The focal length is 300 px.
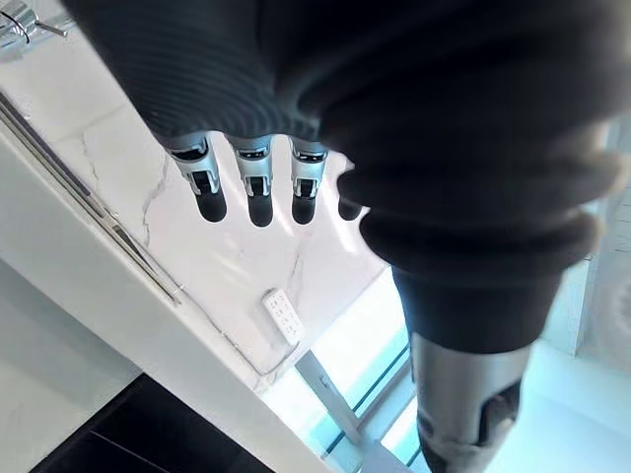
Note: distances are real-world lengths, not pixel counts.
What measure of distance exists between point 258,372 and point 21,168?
36.03 inches

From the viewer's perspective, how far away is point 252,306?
0.865 meters

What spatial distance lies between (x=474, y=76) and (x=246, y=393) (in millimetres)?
246

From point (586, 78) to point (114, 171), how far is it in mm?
721

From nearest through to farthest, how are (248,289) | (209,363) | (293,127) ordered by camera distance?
1. (293,127)
2. (209,363)
3. (248,289)

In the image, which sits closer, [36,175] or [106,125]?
[36,175]

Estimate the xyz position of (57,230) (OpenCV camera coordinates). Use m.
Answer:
(-0.126, -0.007, 0.140)

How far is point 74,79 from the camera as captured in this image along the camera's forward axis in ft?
1.693

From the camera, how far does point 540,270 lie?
0.180 feet

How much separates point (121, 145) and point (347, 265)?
700mm

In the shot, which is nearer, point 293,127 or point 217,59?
point 217,59

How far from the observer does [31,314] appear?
157 millimetres

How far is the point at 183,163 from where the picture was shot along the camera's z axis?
5.11 inches

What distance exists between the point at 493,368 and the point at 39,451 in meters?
0.275

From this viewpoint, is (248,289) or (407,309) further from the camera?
(248,289)

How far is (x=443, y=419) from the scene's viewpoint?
0.076 m

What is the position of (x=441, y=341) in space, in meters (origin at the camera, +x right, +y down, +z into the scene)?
(0.026, 0.021, 0.066)

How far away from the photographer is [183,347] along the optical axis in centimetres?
19.0

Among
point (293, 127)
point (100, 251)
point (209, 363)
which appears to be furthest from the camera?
point (209, 363)

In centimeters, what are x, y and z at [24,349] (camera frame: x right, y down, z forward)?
(-16.5, 5.7, 16.2)

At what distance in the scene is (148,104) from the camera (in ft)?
0.254

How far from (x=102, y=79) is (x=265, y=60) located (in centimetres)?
67.6

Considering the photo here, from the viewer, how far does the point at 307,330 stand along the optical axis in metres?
1.023
